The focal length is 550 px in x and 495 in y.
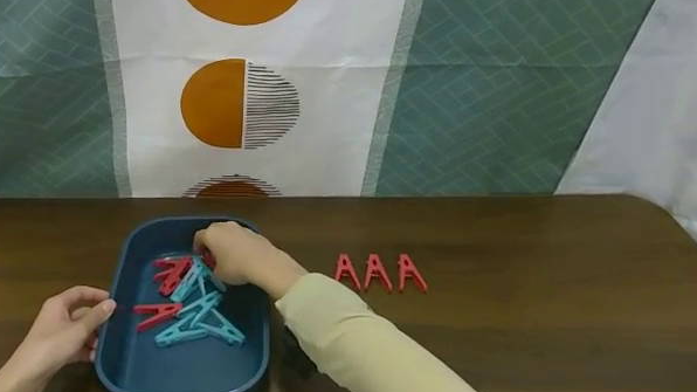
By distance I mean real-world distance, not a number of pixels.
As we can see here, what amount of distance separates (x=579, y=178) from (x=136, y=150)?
594mm

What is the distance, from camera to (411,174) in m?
0.800

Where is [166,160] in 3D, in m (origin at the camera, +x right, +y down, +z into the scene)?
(-0.244, -0.051, 0.723)

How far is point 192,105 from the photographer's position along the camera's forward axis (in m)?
0.663

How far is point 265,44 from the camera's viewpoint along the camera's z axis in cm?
62.2

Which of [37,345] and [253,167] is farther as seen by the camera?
[253,167]

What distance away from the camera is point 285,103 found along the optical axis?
2.232ft

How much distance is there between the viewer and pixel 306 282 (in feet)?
1.649

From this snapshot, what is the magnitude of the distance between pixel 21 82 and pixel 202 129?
0.762ft

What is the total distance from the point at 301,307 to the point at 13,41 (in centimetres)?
43.7

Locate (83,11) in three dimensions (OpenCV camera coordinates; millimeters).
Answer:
(-281, -219, 533)

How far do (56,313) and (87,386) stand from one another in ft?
0.333

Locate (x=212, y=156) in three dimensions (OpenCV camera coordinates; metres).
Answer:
(-0.181, -0.056, 0.731)

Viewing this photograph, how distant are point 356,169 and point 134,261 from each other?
1.075 ft

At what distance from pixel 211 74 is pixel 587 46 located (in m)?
0.435

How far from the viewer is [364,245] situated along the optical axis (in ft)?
2.496

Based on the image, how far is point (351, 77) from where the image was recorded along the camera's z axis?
668mm

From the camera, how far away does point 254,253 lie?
553 millimetres

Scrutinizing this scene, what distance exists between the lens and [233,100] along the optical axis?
662mm
